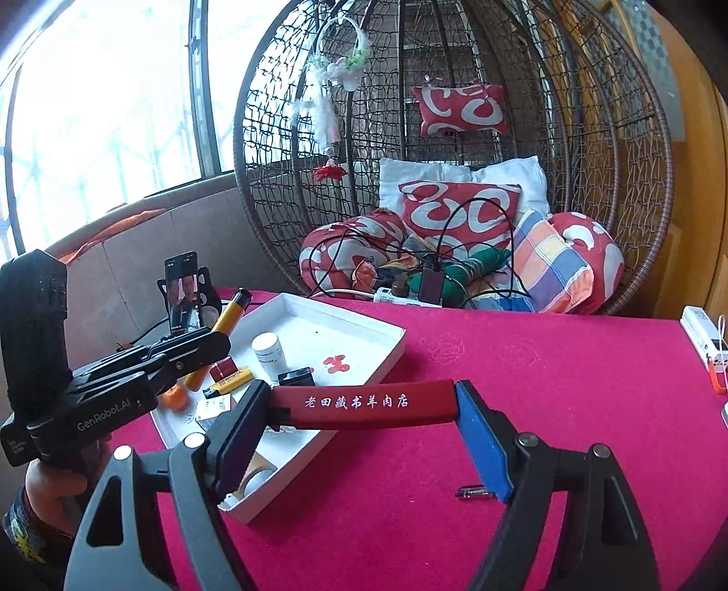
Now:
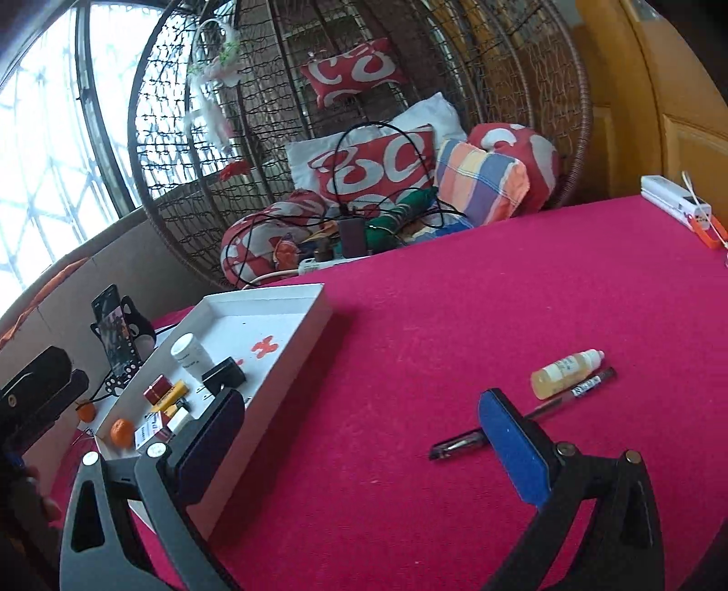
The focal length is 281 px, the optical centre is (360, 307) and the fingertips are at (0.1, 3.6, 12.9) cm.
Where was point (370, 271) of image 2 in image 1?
[439, 323]
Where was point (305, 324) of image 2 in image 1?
[384, 364]
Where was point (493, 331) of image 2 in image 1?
[526, 414]
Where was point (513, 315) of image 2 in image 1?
[544, 406]
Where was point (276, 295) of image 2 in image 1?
[355, 320]
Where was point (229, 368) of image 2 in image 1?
[305, 377]
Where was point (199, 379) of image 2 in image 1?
[273, 376]
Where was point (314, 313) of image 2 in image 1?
[392, 355]
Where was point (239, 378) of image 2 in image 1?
[310, 387]
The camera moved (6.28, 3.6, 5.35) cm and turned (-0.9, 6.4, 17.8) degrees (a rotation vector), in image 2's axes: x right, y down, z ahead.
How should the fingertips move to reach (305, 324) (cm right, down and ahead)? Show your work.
In image 1: (384, 364)
Lens distortion: small
With the camera's turn undone = (384, 364) rotated by (0.9, -6.4, -17.8) degrees = (368, 354)
Parallax in x = 368 - 305 = 63 px
Pixels from centre = 368 - 360 = 8 px
Depth = (focal length * move right - pixels from centre * move ahead) / parallax = (281 * 6.28 - 8 * 5.35) / 63 = (1764.68 - 42.8) / 63 = 1721.88 / 63 = 27.3 cm
Right of the camera = (x - centre x) * depth / focal length = (305 - 360) * 27.3 / 281 = -5.3 cm
Down from the camera = (y - centre y) * depth / focal length = (324 - 307) * 27.3 / 281 = 1.7 cm
Offset = (right, down, depth) - fingertips = (-5.3, 1.7, 27.3) - (0.1, 3.6, 12.9) = (-5.4, -1.9, 14.4) cm
Between the fingers? no
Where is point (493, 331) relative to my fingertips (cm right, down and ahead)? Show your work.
In image 1: (526, 414)
Lens distortion: too large to triangulate
Estimated depth: about 22.0 cm
Right of the camera: about 11.3 cm
Down from the camera: about 2.0 cm
Offset = (right, down, depth) - fingertips = (11.3, 2.0, 22.0) - (0.1, 3.6, 12.9) = (11.2, -1.6, 9.1) cm
Between the fingers? no
